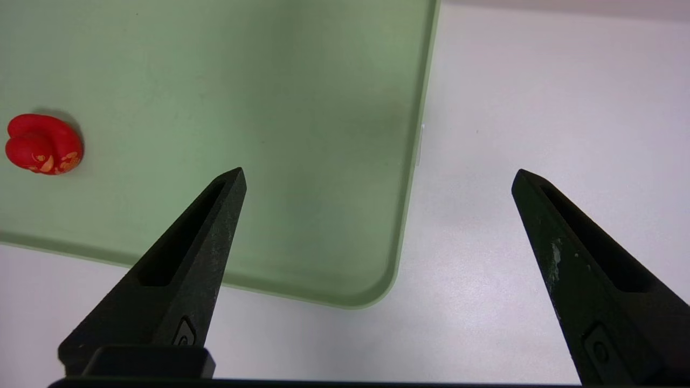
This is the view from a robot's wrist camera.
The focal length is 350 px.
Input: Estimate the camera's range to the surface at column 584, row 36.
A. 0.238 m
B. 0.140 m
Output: A
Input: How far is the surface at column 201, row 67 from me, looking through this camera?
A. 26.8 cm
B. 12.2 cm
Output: A
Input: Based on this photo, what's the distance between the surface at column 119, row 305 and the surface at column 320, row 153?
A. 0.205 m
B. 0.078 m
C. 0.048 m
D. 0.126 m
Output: A
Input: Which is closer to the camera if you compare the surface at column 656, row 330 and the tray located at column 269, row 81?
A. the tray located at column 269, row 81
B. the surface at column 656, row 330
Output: B
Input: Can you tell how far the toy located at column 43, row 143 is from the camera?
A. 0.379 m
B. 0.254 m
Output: B
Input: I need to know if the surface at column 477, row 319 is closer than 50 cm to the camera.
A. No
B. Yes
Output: B
